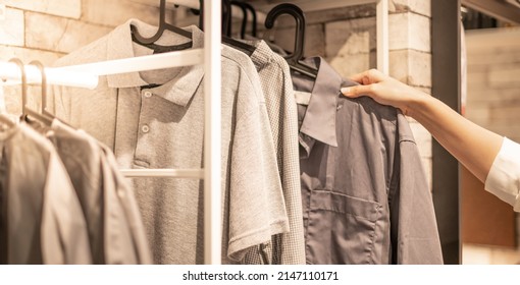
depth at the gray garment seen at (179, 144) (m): 1.68
